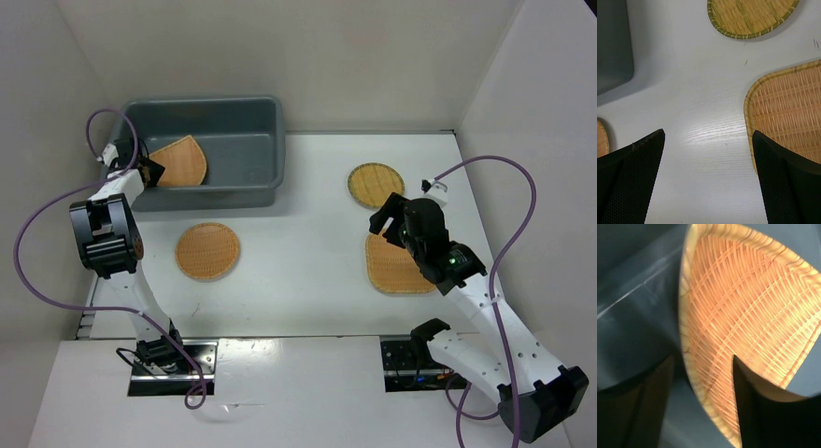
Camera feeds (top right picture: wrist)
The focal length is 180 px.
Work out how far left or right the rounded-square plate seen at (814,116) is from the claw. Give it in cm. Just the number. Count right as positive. +15.8
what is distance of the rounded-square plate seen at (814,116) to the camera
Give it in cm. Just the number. 28.1
